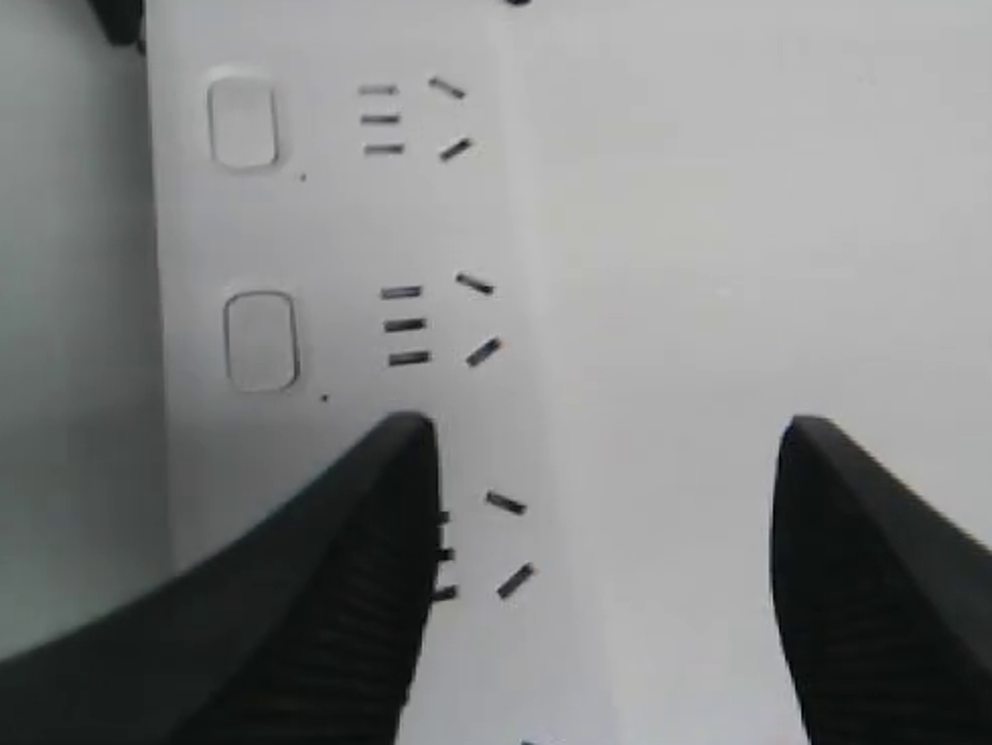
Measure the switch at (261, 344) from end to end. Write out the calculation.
Physical size: about 1.8 cm
Edge pixels: (261, 293), (261, 392)
Apparent size = 392 - 293 = 99 px
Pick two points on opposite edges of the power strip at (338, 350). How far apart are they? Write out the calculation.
Physical size: about 6.6 cm
Edge pixels: (168, 378), (532, 320)
Apparent size = sqrt((532 - 168)^2 + (378 - 320)^2) = 369 px
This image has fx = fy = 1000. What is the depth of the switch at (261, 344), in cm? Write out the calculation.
Depth = focal length * physical size / apparent size = 1000 * 1.8 / 99 = 18.2 cm
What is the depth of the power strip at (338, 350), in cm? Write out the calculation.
Depth = focal length * physical size / apparent size = 1000 * 6.6 / 369 = 17.9 cm
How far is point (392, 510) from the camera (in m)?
0.096
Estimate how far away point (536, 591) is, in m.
0.184
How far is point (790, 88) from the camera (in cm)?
27.4
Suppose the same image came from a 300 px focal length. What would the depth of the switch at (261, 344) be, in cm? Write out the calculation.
Depth = focal length * physical size / apparent size = 300 * 1.8 / 99 = 5.5 cm
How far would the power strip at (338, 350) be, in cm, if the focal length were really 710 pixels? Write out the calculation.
Depth = focal length * physical size / apparent size = 710 * 6.6 / 369 = 12.7 cm
